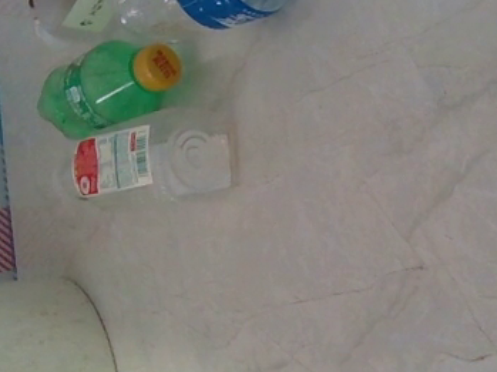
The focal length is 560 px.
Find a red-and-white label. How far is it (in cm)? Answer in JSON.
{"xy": [108, 161], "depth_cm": 38.7}
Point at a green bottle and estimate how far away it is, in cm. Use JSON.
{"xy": [116, 83], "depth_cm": 39.6}
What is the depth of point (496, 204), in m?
0.260
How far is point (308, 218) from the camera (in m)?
0.345
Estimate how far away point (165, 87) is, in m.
0.389
